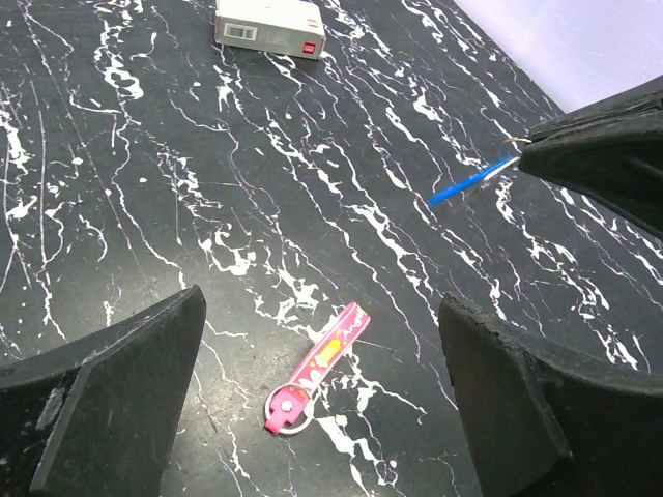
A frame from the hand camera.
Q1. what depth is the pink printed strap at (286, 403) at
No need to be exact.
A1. Approximately 26 cm

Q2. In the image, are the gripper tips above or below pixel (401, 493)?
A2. Above

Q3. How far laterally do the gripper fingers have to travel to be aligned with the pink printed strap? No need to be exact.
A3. Left by 2 cm

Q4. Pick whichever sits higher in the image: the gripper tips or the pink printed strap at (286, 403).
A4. The gripper tips

